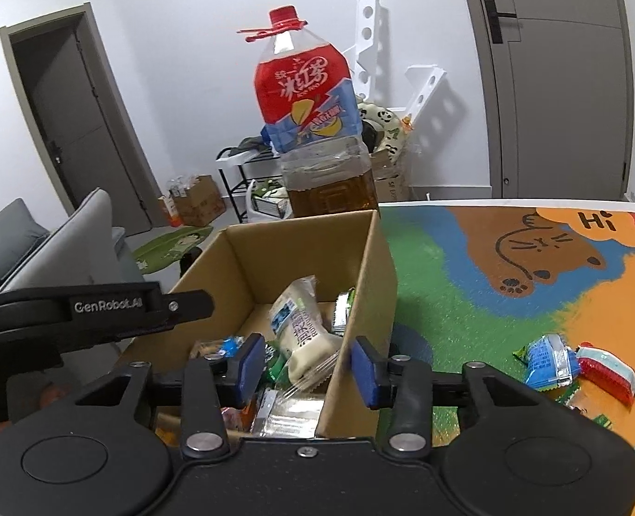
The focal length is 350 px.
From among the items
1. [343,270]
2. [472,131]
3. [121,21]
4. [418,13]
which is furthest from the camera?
[121,21]

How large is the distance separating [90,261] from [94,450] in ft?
1.550

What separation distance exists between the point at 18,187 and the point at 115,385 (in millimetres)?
2290

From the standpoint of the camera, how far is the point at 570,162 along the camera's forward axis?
1418mm

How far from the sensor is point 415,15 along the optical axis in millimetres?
1326

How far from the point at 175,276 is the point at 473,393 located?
6.788ft

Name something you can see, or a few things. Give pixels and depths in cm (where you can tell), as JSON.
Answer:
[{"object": "red packet", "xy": [607, 371]}, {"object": "blue packet", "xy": [547, 362], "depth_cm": 19.6}, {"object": "large iced-tea bottle", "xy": [315, 139], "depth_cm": 35.3}, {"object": "white packet", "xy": [301, 325], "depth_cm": 24.0}]

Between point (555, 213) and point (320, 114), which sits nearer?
point (320, 114)

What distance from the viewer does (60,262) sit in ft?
1.131

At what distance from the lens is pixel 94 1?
1.702 meters

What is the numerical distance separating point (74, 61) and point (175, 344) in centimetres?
287.4

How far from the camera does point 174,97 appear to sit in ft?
6.883

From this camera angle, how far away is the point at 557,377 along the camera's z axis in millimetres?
187

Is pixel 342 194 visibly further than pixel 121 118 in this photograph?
No

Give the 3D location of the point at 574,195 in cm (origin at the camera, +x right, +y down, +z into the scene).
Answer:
(142.6, -34.2, 150.4)

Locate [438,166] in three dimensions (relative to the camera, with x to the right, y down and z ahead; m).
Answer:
(0.666, -0.502, 1.775)

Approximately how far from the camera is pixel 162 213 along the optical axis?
263.2 centimetres

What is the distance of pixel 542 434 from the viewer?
0.052 meters
